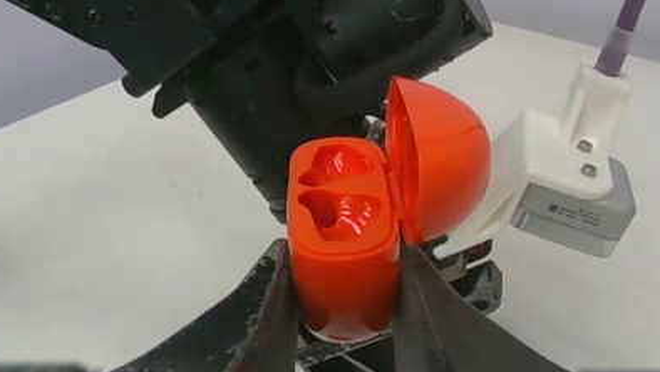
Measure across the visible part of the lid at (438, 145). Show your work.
Actual span ≈ 2.8 cm
Endpoints: (438, 87), (438, 237)
Span in the image = 237 − 87 = 150 px
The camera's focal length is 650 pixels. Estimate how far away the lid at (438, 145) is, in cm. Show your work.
Distance = focal length × actual span ÷ span in the image = 650 × 2.8 ÷ 150 = 12.1 cm
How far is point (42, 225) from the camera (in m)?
0.53
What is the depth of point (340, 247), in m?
0.11
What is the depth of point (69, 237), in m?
0.51
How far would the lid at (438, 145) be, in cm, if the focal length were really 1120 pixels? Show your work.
Distance = focal length × actual span ÷ span in the image = 1120 × 2.8 ÷ 150 = 20.9 cm
